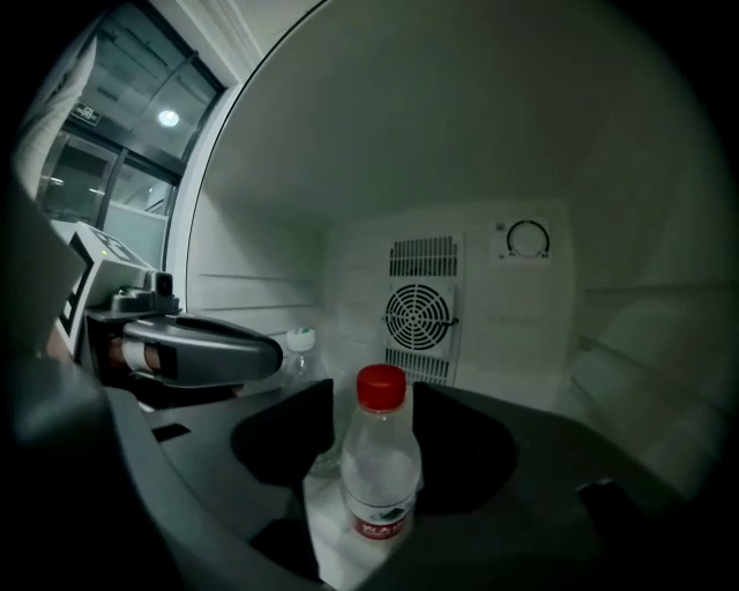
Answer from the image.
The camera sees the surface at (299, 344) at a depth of 18.0 cm.
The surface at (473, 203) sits 16.5 cm from the camera.
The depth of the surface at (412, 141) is 9.7 cm.
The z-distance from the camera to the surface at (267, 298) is 22.3 cm.
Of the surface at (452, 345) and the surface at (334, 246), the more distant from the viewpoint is the surface at (334, 246).
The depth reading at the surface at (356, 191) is 17.0 cm.
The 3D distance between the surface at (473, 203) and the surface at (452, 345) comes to 16.4 cm.
